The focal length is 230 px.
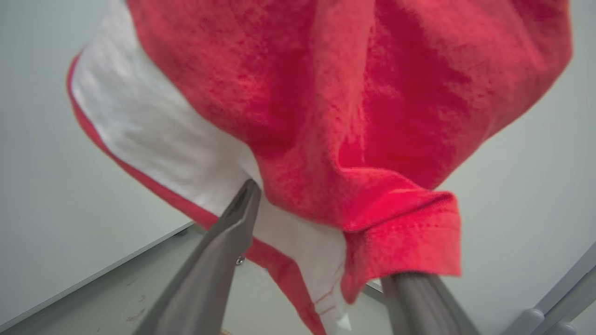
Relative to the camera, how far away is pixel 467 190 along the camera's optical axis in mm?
503

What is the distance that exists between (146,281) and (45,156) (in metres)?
0.423

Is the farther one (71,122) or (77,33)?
(71,122)

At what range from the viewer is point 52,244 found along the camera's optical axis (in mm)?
430

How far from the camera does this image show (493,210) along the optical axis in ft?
1.606

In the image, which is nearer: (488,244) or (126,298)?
(488,244)

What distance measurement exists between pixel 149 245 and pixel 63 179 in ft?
0.995

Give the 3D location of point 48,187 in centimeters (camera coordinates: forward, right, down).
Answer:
(39.6, -45.6, 3.7)

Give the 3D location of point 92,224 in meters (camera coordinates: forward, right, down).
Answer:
(0.486, -0.451, 0.127)

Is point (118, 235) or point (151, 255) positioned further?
point (151, 255)

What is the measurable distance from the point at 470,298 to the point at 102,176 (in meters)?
0.911

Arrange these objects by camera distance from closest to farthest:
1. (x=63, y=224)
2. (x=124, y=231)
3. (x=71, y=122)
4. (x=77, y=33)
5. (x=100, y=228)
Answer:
(x=77, y=33), (x=71, y=122), (x=63, y=224), (x=100, y=228), (x=124, y=231)

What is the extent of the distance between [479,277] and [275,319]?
525 mm

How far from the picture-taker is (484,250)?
51.7 centimetres

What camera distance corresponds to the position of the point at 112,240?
0.540m

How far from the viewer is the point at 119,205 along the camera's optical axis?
525mm

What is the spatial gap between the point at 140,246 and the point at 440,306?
751 mm

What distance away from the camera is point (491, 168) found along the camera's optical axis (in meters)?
0.472

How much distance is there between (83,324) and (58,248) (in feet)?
0.688

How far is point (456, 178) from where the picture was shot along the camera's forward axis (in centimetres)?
50.9

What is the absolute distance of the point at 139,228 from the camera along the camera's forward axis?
1.946 feet

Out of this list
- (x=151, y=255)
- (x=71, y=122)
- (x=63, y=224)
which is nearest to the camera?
(x=71, y=122)

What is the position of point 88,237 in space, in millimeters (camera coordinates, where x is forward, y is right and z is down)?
(489, -464, 158)
